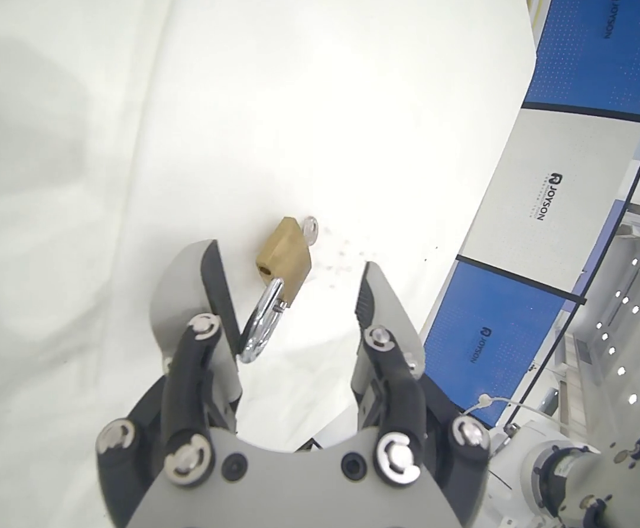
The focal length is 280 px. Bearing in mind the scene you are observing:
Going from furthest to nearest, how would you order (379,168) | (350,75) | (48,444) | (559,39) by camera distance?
(559,39)
(379,168)
(350,75)
(48,444)

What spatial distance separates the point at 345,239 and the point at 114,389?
0.177 m

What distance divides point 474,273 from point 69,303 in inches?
131.44

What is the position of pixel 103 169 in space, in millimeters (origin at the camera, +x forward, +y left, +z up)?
(93, 76, 33)

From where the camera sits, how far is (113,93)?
0.087 m

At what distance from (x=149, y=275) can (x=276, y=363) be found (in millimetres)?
143

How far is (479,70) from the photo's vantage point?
0.290m

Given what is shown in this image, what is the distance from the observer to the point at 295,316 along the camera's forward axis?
0.723 ft

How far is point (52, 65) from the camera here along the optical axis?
0.237 ft

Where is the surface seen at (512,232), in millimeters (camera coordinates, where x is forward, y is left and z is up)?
(2732, -1820, 301)

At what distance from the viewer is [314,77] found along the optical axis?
144 mm

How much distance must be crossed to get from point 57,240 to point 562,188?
10.656 ft

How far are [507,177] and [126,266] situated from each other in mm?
3289

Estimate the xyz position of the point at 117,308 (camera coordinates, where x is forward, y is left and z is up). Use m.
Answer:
(0.115, 0.088, -0.019)

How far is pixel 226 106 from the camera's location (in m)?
0.116

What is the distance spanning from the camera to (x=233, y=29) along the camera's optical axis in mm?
106

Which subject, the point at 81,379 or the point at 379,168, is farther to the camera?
the point at 379,168

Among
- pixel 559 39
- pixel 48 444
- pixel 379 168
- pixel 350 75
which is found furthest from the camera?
pixel 559 39

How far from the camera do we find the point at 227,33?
4.14 inches

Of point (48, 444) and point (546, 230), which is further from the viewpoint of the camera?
point (546, 230)

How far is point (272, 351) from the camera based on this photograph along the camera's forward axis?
0.219 meters

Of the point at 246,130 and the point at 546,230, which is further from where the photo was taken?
the point at 546,230

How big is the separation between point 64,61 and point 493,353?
348.4 cm
